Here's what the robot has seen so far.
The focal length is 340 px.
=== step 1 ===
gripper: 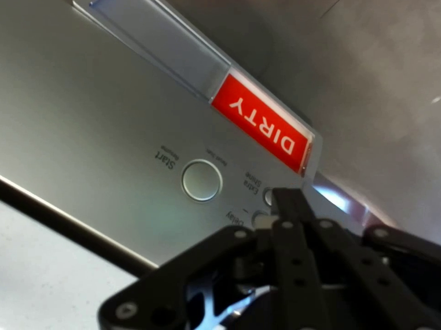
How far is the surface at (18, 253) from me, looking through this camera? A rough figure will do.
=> 13 cm
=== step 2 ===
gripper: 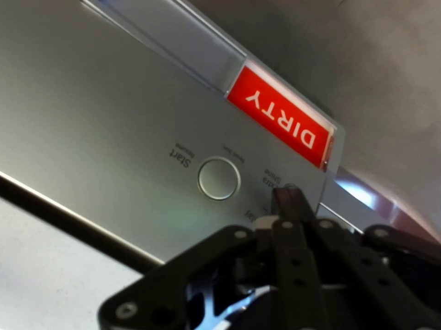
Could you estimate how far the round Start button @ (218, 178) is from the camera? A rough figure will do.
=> 17 cm
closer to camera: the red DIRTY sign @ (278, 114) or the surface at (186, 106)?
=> the surface at (186, 106)
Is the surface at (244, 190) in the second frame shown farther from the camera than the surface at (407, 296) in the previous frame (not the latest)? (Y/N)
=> Y
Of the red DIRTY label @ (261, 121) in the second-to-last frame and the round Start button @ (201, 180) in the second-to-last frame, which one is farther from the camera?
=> the red DIRTY label
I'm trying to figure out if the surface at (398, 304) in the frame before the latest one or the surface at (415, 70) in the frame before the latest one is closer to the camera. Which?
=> the surface at (398, 304) in the frame before the latest one
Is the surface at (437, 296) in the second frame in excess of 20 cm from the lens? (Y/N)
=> N
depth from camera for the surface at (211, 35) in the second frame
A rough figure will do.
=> 21 cm
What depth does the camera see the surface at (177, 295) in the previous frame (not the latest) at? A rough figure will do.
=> 9 cm
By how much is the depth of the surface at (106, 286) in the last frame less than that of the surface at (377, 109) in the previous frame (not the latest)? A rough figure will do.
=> 76 cm
